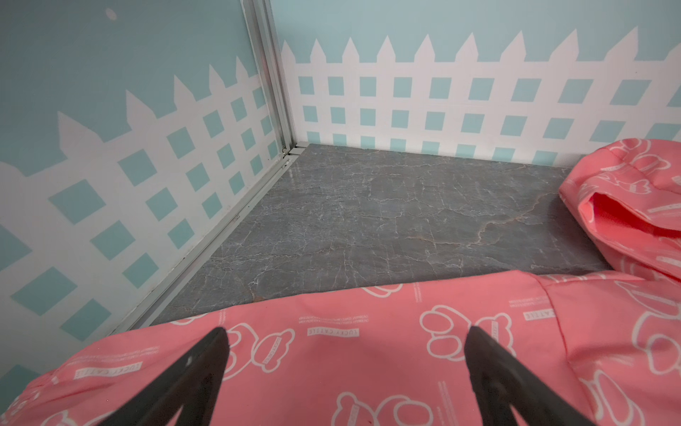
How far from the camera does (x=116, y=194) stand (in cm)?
25.4

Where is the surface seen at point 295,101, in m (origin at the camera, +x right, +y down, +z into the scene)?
(-0.095, -0.202, 0.483)

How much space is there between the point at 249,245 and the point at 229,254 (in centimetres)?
2.3

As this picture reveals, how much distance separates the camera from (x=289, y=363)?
6.86 inches

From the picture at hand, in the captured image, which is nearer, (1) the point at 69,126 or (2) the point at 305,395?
(2) the point at 305,395

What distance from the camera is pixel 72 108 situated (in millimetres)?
213

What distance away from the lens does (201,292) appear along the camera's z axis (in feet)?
0.77

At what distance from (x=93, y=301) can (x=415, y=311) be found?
32.5 centimetres

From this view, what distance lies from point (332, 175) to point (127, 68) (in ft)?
0.86

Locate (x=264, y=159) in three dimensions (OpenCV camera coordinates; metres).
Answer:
(-0.152, -0.089, 0.466)

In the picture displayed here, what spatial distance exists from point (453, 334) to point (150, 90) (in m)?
0.38

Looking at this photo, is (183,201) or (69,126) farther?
(183,201)

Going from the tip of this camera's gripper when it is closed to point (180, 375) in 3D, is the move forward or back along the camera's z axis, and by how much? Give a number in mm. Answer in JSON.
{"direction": "back", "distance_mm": 23}

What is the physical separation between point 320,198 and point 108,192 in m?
0.23

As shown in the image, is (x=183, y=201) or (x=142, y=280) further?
(x=183, y=201)

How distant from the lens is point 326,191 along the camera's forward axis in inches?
13.71

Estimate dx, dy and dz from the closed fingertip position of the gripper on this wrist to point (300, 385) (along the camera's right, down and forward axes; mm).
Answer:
(-28, 63, 67)

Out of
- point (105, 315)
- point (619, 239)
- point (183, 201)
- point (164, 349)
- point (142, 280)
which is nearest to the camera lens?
point (164, 349)

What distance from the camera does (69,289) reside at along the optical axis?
229 mm

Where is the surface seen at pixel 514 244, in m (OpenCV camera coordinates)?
(0.186, 0.037, 0.256)

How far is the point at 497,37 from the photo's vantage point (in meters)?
0.33

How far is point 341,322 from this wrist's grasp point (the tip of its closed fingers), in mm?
112

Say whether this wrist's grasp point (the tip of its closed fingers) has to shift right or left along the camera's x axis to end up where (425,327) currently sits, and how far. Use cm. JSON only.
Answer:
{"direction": "right", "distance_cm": 6.6}

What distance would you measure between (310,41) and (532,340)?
0.47m

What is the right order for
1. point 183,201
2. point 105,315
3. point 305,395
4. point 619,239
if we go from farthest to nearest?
point 183,201 → point 105,315 → point 619,239 → point 305,395

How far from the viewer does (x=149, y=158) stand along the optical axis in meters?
0.28

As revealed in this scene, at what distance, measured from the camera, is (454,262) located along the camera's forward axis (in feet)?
0.80
